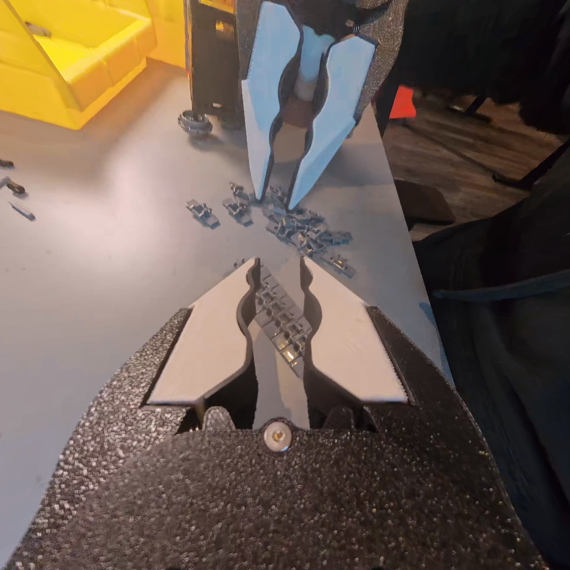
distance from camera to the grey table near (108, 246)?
From where the picture was taken, the grey table near (108, 246) is about 0.205m away.
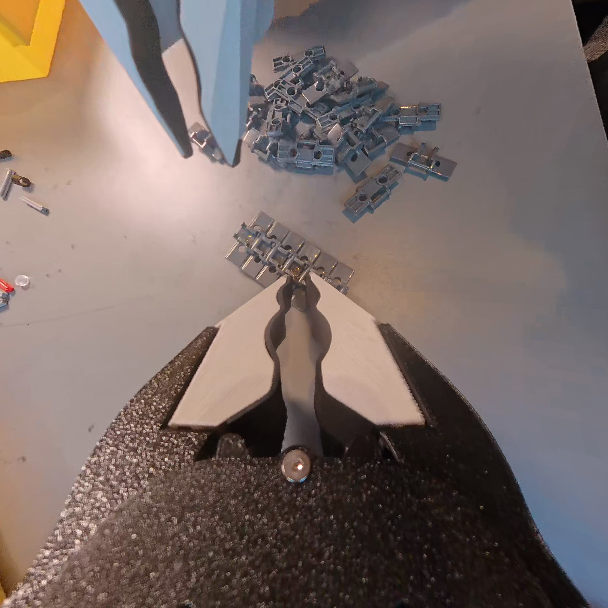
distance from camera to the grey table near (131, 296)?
From where the picture was taken, the grey table near (131, 296) is about 0.175m away.
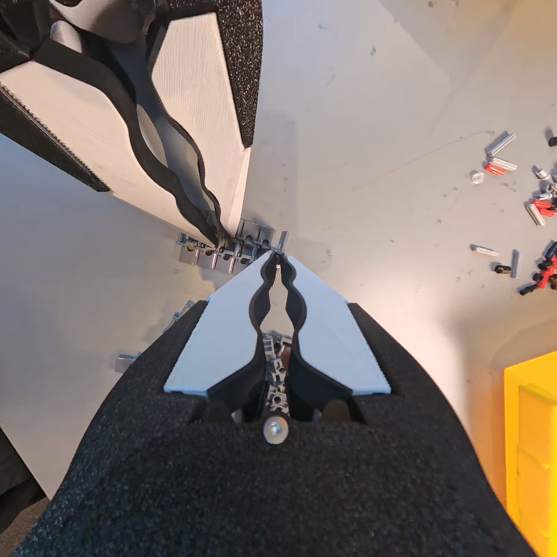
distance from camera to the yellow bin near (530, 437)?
From where the picture was taken, the yellow bin near (530, 437) is about 0.196m away.
